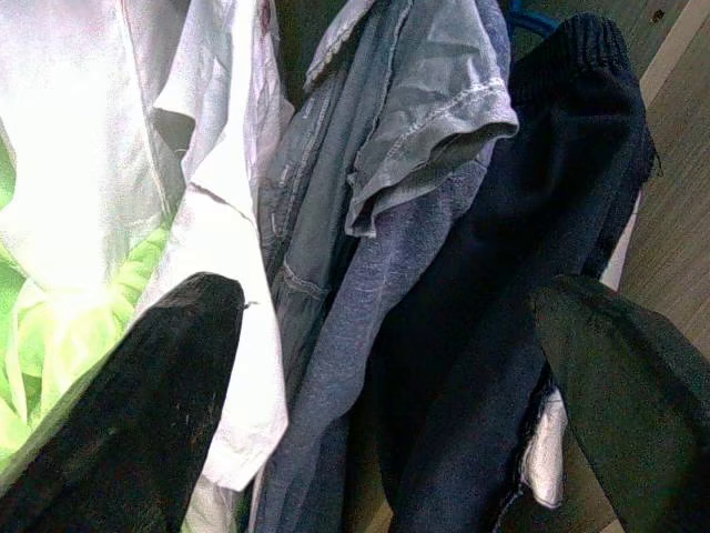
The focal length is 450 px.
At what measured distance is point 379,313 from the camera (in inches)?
11.19

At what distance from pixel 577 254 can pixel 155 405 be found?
184mm

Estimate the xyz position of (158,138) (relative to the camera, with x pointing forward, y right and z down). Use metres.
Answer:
(0.364, -0.160, -0.100)

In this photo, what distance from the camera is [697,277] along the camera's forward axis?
0.213 metres

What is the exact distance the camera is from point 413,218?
0.224 m

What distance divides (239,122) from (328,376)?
18.1cm

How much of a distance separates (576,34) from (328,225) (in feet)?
0.595

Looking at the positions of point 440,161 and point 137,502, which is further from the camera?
point 440,161

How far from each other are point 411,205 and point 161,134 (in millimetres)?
249

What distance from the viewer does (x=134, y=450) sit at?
0.190ft

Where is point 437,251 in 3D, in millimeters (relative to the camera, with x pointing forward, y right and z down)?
(247, 45, -5)

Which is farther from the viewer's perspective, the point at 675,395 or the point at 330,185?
the point at 330,185

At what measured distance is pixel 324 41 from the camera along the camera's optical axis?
0.999 ft

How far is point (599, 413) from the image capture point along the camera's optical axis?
0.258 ft

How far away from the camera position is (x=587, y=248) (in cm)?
19.6

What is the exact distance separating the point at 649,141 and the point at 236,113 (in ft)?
0.641

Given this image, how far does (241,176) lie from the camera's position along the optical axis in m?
0.222

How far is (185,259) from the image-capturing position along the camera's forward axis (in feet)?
0.763

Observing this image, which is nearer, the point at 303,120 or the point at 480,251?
the point at 480,251

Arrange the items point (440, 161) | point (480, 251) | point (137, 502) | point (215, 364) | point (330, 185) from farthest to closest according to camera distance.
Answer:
point (330, 185)
point (480, 251)
point (440, 161)
point (215, 364)
point (137, 502)

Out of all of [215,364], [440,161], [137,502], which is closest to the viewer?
[137,502]

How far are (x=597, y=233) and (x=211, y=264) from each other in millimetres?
185

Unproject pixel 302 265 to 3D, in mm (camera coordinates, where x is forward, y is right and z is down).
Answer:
(339, -40, 3)
